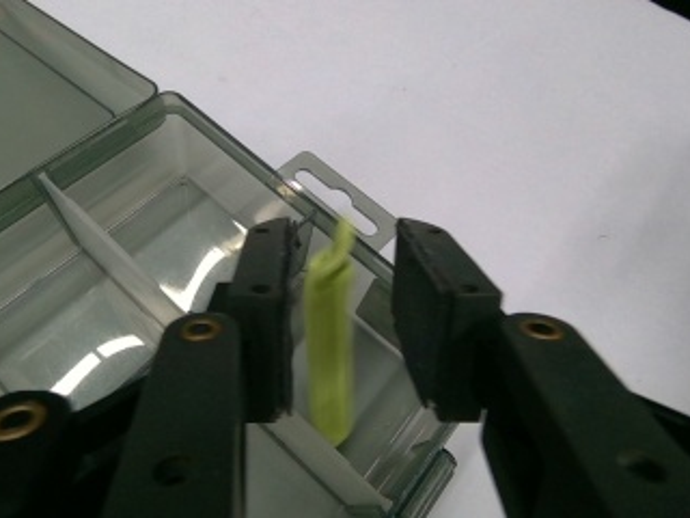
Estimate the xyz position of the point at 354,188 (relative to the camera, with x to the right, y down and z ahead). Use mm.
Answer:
(3, -23, 154)

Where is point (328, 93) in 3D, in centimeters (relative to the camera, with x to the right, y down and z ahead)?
(-0.8, -7.6, 21.6)

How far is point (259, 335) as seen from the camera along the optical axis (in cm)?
8.0

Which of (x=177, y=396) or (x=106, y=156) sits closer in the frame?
(x=177, y=396)

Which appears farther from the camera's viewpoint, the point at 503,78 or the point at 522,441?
the point at 503,78

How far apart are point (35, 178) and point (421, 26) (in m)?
0.205

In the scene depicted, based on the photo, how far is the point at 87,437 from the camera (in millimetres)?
62

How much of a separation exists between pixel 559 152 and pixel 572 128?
1.9 centimetres

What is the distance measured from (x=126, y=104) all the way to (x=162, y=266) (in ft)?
0.199

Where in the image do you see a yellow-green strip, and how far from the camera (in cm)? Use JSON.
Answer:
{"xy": [330, 346], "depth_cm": 11.6}

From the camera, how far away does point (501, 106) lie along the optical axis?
0.763 feet

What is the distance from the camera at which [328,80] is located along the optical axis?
220mm

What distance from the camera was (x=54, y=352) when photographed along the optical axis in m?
0.141

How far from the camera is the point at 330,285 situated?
0.106 metres

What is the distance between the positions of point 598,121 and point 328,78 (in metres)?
0.135

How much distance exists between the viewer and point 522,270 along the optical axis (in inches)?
7.48

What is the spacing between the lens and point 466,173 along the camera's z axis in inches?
8.21
